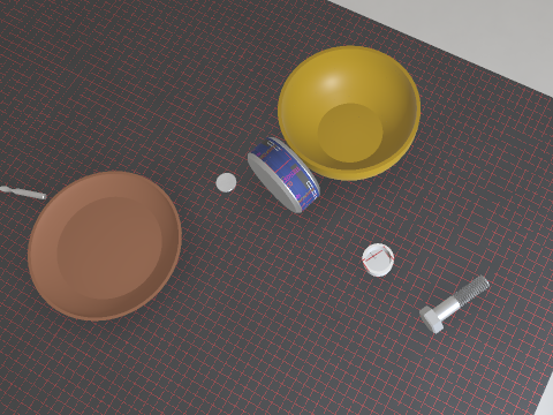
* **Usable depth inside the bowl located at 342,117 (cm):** 6
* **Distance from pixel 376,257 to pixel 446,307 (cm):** 9
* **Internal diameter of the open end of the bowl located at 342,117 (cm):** 15
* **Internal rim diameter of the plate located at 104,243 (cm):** 16
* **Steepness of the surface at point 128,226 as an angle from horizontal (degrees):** 0
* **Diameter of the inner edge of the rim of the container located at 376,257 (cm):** 3
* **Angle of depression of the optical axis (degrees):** 69
